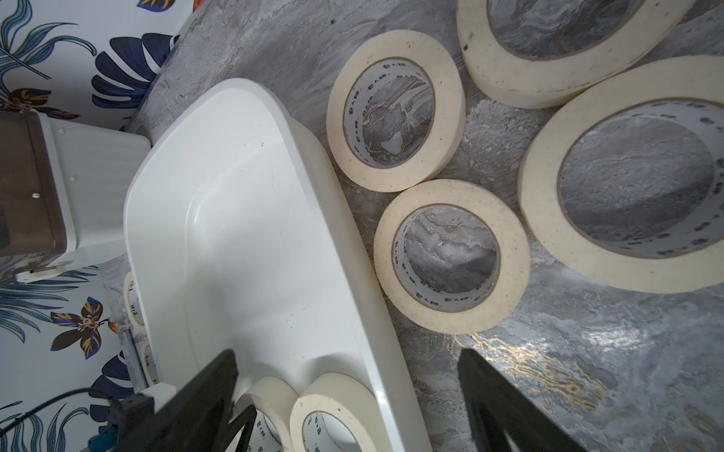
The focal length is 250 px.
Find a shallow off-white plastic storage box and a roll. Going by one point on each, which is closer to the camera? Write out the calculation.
Shallow off-white plastic storage box: at (252, 267), depth ≈ 35.2 cm
Roll: at (396, 109), depth ≈ 23.8 cm
Depths: 23.8 < 35.2
Closer: roll
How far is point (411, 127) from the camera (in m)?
0.233
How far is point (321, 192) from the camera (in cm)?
19.2
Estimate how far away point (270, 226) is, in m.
0.329
